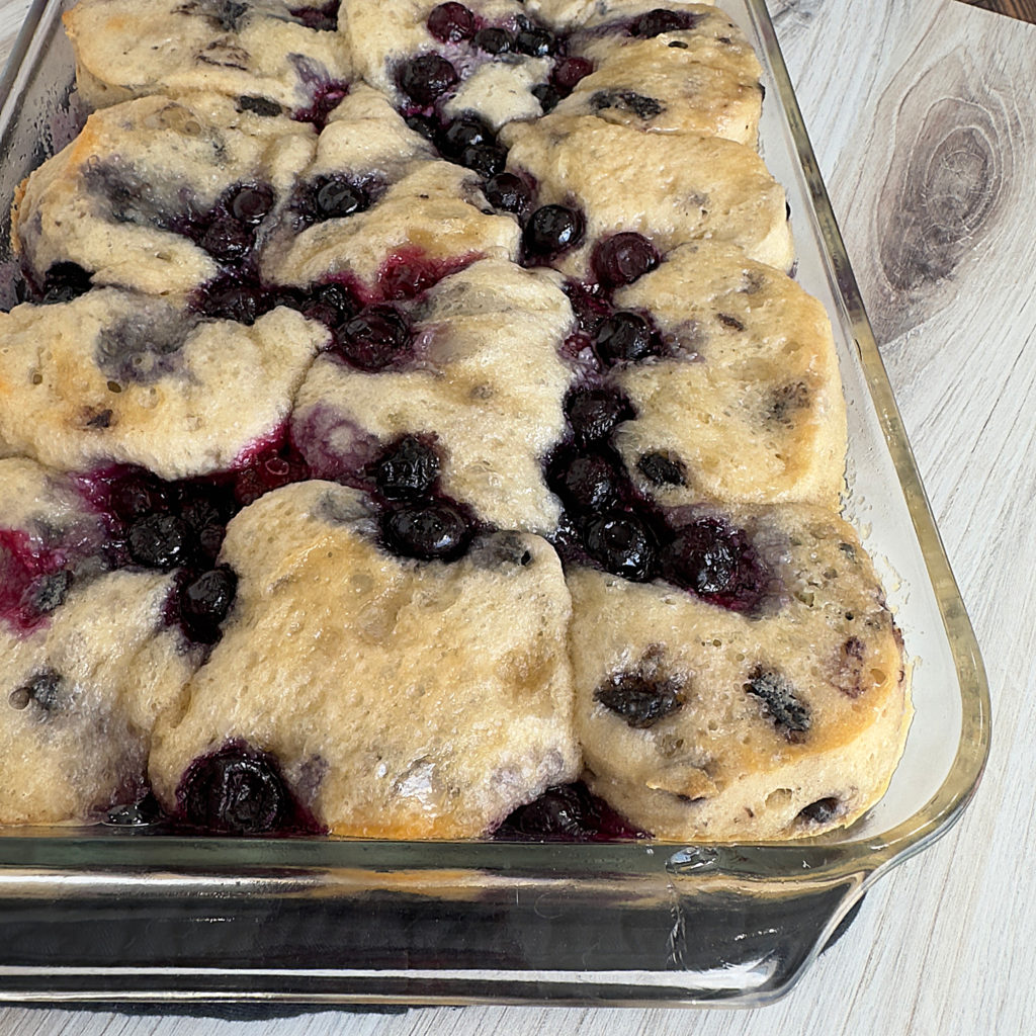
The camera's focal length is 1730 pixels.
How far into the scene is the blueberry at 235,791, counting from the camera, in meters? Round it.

approx. 0.26 meters

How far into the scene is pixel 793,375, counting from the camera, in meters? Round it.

approx. 0.30 meters

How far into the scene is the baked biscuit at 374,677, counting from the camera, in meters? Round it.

approx. 0.26 meters

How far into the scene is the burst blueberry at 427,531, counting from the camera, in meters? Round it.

approx. 0.27 meters

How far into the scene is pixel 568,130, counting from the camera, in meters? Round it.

approx. 0.34 meters

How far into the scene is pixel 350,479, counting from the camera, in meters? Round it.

approx. 0.28 meters

